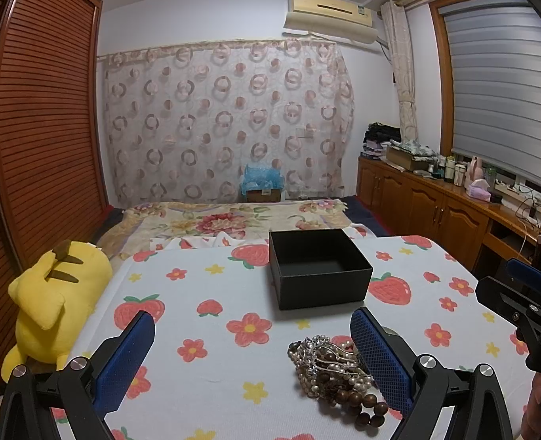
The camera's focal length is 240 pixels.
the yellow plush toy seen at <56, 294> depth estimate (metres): 0.37
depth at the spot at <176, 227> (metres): 1.21
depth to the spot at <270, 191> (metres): 2.08
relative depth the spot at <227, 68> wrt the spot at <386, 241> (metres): 1.31
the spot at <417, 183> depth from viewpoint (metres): 1.50
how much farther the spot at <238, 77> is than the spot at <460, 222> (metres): 0.73
